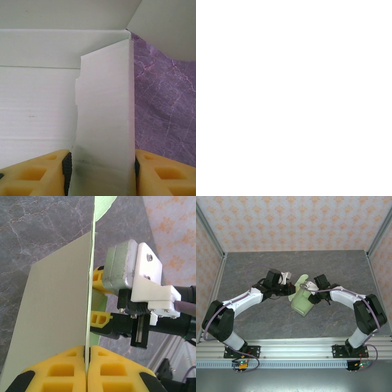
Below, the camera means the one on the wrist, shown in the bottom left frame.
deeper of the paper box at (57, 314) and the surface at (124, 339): the surface at (124, 339)
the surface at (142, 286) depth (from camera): 12.0 centimeters
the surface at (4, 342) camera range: 18.5 centimeters
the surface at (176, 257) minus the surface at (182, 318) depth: 42.6 centimeters
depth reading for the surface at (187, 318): 16.9 centimeters
